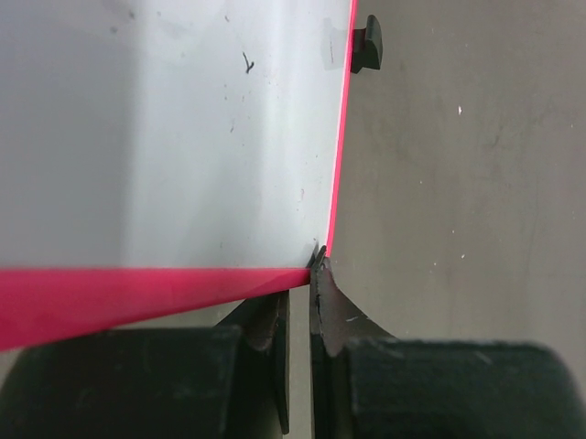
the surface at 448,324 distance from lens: 24.7 centimeters
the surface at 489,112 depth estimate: 27.5 centimeters
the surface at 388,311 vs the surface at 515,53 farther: the surface at 515,53
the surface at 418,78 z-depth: 23.6 centimeters
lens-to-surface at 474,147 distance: 26.4 centimeters
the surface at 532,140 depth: 30.4 centimeters
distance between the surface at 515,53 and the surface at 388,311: 24.2 centimeters
